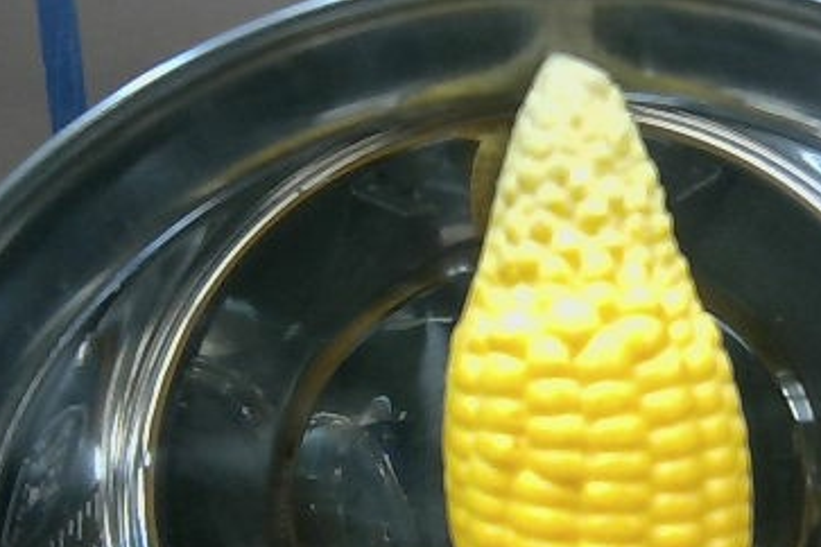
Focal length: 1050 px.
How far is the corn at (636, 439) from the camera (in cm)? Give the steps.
Actual size ≈ 3.8 cm
Edges: (444, 442), (745, 438)
Size in the image = sqrt((745 - 444)^2 + (442 - 438)^2) = 301 px
Distance from the camera = focal length * actual size / size in the image = 1050 * 3.8 / 301 = 13.3 cm
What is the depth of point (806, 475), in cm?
25.2
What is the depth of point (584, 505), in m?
0.12
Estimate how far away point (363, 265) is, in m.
0.23
